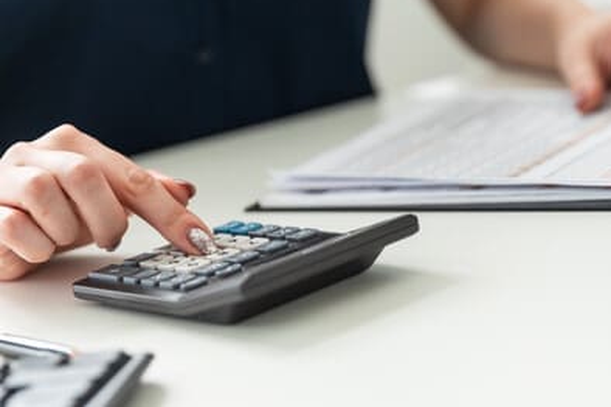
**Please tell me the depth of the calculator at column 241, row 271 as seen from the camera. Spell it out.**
Ninety-three centimetres

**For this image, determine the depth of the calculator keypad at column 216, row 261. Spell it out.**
Ninety-five centimetres

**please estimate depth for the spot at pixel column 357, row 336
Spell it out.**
Ninety centimetres

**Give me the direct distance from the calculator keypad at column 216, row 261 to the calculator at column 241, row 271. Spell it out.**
Three centimetres

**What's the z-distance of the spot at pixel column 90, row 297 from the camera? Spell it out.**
Ninety-eight centimetres

